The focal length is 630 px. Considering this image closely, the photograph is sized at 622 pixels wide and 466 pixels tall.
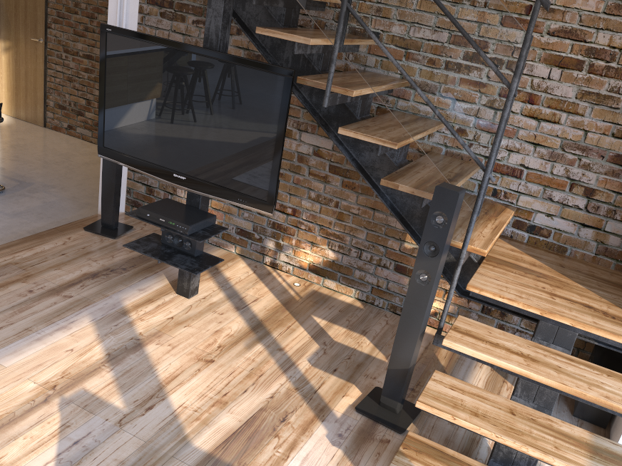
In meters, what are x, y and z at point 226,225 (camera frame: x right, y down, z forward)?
(-0.62, -0.05, 4.62)

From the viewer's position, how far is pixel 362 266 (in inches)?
166

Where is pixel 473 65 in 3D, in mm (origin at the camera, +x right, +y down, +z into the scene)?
(675, -696, 2680)

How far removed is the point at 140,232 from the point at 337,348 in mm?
1886

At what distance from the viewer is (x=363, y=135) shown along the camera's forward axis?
3033 mm

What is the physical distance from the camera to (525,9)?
343 cm

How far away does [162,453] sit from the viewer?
8.60ft

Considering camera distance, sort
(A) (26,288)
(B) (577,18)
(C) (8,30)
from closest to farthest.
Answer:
(B) (577,18), (A) (26,288), (C) (8,30)

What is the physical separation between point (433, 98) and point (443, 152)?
24cm

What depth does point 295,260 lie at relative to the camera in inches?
175

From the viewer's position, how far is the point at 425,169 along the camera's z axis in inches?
133

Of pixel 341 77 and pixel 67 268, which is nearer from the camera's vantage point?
pixel 341 77

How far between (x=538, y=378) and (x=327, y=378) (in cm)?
111

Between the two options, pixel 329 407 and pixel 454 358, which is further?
pixel 454 358

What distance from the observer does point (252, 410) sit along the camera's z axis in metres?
3.00

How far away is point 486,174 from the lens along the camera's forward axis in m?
2.72

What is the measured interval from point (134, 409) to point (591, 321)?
210 centimetres

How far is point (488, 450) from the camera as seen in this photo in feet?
10.00

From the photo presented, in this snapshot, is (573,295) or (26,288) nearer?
(573,295)

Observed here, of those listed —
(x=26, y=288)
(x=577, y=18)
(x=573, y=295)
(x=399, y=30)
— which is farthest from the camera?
(x=26, y=288)

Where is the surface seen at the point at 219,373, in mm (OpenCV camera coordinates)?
(-472, 726, 3226)

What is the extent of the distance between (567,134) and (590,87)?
26 centimetres

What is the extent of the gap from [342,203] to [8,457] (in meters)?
2.47
